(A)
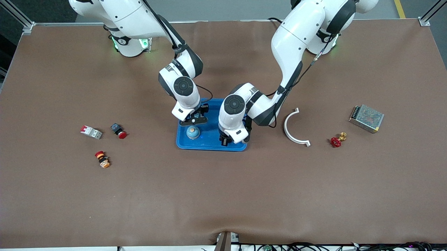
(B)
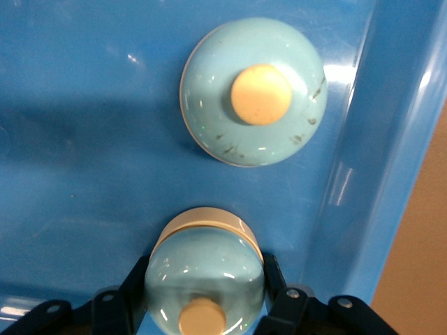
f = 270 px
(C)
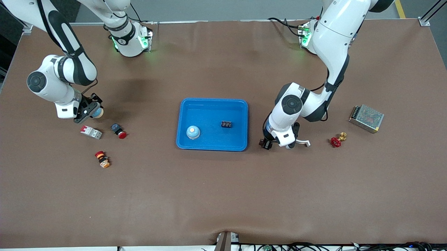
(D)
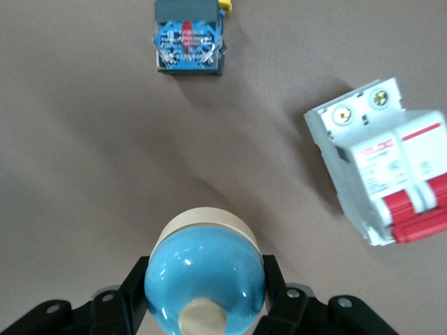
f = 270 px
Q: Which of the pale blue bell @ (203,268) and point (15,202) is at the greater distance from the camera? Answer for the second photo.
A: point (15,202)
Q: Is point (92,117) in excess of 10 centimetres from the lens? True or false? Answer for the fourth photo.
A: true
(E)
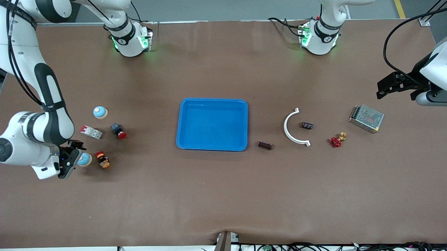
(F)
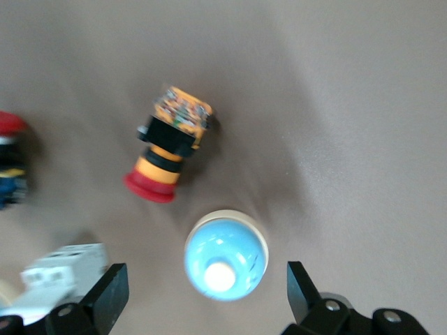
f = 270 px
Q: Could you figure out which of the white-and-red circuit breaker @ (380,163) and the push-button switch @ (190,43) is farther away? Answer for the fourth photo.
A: push-button switch
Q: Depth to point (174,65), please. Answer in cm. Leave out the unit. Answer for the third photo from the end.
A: 14.1
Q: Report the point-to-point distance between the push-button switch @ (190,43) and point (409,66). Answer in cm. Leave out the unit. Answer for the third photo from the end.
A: 12.6
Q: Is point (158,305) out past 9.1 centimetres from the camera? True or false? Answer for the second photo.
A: true
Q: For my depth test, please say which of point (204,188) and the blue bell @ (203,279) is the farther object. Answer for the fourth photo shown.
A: point (204,188)
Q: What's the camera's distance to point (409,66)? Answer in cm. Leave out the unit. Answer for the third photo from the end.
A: 15.5
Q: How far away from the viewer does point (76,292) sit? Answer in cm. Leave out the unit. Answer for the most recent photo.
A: 19.8
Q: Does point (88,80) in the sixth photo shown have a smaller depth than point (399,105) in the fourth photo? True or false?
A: false
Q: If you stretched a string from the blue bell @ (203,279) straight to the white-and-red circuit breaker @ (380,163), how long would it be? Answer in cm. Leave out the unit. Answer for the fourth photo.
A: 8.7
